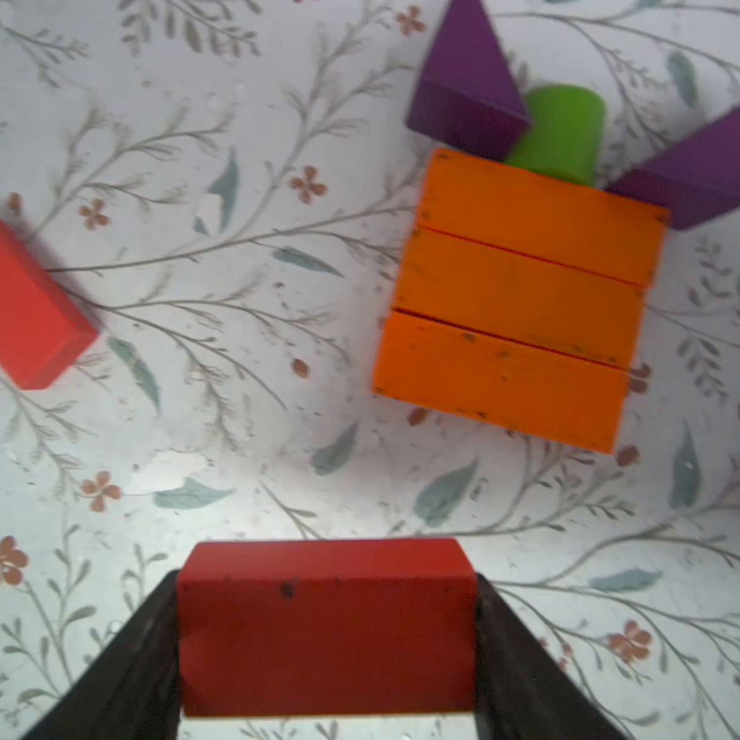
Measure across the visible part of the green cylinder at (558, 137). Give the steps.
Physical span ≈ 3.3 cm
Endpoints: (548, 175), (574, 85)
Span in pixels = √((574 − 548)² + (175 − 85)²) = 94 px
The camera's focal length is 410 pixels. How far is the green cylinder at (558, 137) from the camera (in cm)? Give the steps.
Distance = focal length × physical span ÷ span in pixels = 410 × 3.3 ÷ 94 = 14.4 cm
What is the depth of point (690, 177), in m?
0.138
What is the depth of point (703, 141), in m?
0.138
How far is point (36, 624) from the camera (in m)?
0.163
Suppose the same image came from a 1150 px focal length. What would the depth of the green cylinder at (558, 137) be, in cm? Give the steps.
Distance = focal length × physical span ÷ span in pixels = 1150 × 3.3 ÷ 94 = 40.4 cm
